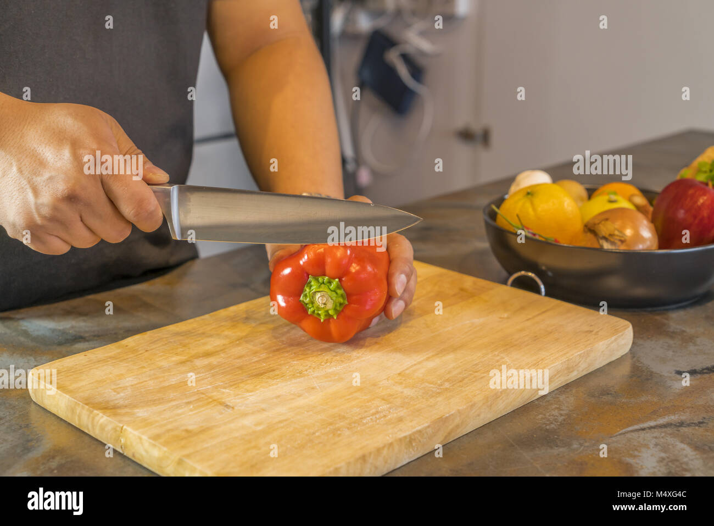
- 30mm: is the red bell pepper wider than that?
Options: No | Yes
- Yes
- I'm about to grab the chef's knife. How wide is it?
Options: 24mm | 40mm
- 40mm
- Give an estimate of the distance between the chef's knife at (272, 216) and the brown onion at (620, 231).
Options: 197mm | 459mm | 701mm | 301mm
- 301mm
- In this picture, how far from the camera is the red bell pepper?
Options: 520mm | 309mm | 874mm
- 874mm
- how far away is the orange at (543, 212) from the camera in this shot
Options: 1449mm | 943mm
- 943mm
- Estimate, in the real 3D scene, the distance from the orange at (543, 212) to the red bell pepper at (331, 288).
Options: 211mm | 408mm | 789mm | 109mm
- 211mm
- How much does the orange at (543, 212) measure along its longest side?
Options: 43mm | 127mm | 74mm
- 74mm
